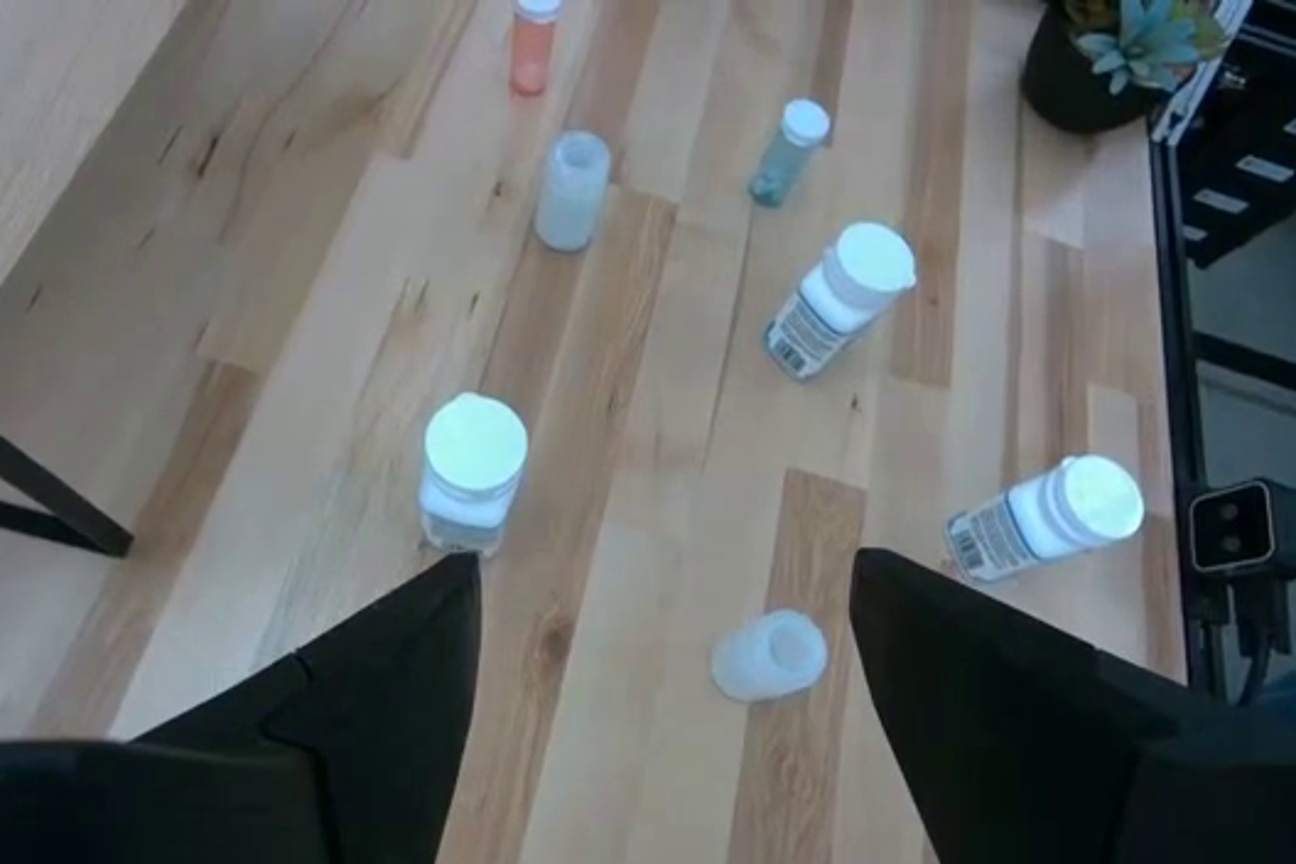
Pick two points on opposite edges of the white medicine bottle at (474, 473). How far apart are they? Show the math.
Real size ≈ 3.8 cm
Endpoints: (422, 468), (522, 478)
Size in the image = √((522 - 422)² + (478 - 468)²) = 100 px
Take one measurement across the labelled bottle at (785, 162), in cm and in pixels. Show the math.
Real size ≈ 6.3 cm
Endpoints: (766, 204), (814, 104)
Size in the image = √((814 - 766)² + (204 - 104)²) = 111 px
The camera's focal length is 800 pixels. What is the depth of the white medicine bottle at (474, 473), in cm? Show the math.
Distance = focal length × real size / size in the image = 800 × 3.8 / 100 = 30.4 cm
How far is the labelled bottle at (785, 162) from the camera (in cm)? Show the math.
Distance = focal length × real size / size in the image = 800 × 6.3 / 111 = 45.4 cm
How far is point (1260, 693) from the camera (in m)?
0.40
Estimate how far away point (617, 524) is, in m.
0.39
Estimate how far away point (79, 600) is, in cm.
33.6
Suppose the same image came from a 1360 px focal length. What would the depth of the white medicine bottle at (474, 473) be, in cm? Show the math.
Distance = focal length × real size / size in the image = 1360 × 3.8 / 100 = 51.7 cm
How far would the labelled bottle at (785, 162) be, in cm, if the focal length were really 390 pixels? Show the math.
Distance = focal length × real size / size in the image = 390 × 6.3 / 111 = 22.1 cm
